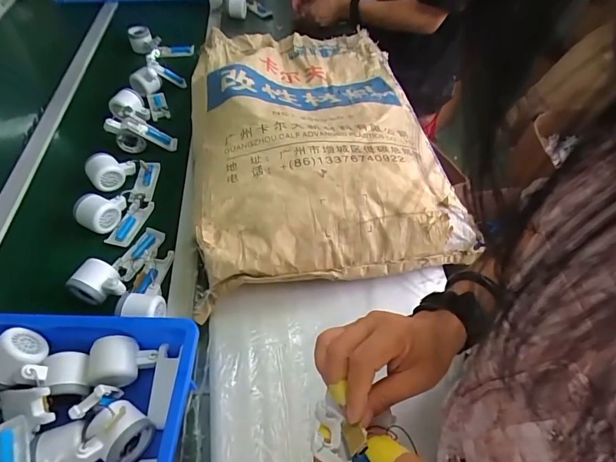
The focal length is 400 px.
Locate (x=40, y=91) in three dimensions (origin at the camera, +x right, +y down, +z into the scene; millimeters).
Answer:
(-1032, -540, 1559)

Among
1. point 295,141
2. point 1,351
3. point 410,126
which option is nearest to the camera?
point 1,351

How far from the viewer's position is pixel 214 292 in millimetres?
583

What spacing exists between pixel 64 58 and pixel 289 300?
1.376 m

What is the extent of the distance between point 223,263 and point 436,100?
3.579ft

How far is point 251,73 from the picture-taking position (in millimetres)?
847

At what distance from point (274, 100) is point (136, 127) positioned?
283 mm

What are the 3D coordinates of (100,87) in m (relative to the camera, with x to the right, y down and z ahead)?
(-0.497, -0.345, 0.963)

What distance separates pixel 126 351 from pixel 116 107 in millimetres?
587

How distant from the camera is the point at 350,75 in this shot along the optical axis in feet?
3.272

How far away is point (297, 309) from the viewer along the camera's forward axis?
60.3cm

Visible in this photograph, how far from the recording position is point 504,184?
73.01 inches

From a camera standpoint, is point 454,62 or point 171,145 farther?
point 454,62

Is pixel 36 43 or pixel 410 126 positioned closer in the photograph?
pixel 410 126

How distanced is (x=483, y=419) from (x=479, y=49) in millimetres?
1300

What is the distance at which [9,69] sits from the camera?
1445mm

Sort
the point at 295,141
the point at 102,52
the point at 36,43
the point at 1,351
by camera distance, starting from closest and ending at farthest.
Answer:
the point at 1,351 → the point at 295,141 → the point at 102,52 → the point at 36,43

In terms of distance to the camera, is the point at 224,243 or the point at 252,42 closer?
the point at 224,243

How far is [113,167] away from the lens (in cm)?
75.6

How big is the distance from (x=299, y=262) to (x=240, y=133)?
10.54 inches

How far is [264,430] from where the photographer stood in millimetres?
509

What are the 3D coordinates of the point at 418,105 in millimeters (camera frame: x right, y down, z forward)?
(373, -421, 1335)

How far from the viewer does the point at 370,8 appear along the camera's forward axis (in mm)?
1125
